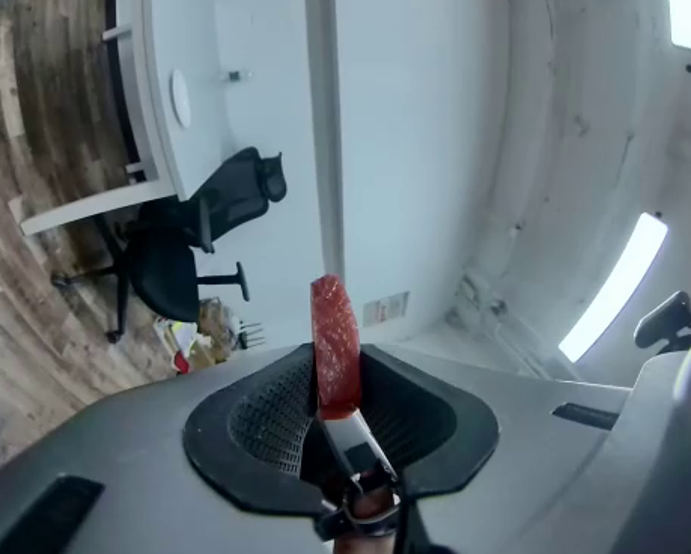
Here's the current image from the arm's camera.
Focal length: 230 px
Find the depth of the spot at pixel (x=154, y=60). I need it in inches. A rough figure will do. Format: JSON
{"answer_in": 11}
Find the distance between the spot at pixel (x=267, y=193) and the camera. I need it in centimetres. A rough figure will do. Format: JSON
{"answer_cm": 131}
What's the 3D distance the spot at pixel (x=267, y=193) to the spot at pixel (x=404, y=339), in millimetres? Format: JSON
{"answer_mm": 2801}
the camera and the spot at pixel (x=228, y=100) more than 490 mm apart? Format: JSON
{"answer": true}
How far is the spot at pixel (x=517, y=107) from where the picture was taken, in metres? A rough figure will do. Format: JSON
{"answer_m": 1.40}
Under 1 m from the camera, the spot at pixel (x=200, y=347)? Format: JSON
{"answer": false}
